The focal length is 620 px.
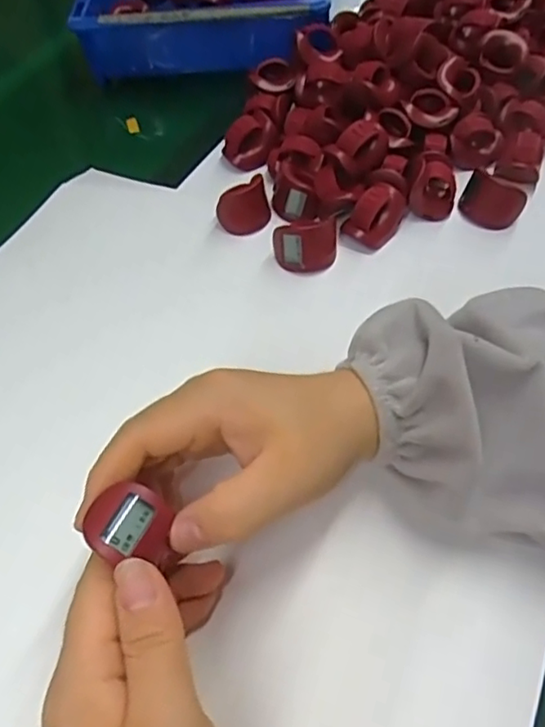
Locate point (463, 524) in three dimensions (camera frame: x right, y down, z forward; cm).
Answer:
(8.4, 7.0, 28.1)

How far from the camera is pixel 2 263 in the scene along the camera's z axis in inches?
15.41

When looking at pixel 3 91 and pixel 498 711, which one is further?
pixel 3 91

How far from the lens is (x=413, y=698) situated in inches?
10.59

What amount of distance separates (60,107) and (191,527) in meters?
0.95

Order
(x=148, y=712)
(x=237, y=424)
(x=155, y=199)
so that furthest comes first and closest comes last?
(x=155, y=199), (x=237, y=424), (x=148, y=712)

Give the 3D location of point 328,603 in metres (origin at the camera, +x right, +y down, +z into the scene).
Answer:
(0.025, 0.107, 0.286)

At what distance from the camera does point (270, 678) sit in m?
0.27

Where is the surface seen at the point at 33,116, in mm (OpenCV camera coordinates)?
(-418, -431, 1036)

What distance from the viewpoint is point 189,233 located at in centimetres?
41.3

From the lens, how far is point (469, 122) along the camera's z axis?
0.43 metres

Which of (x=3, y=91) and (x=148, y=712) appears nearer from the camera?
(x=148, y=712)

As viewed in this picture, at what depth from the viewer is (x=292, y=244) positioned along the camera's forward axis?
0.38 meters

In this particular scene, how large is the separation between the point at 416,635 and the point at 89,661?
5.61 inches

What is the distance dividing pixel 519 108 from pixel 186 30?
26.3 cm

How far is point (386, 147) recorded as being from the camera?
40.8 cm

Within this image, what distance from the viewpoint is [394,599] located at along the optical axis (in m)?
0.28

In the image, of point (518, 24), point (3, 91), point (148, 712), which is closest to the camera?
point (148, 712)

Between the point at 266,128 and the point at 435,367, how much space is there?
24.7 centimetres

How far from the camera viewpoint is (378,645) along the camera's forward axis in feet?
0.91

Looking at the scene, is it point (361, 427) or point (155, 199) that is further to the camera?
point (155, 199)

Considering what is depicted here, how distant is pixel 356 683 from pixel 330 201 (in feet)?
0.89

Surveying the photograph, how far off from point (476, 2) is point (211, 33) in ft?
0.69
